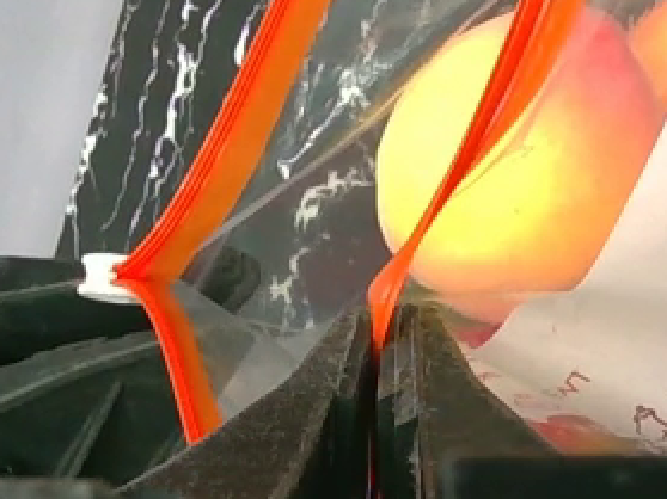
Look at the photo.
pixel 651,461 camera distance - 3.4 centimetres.
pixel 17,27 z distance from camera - 68.0 centimetres.
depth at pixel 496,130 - 12.5 centimetres.
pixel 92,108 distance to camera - 71.2 centimetres.
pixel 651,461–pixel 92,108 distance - 71.3 centimetres.
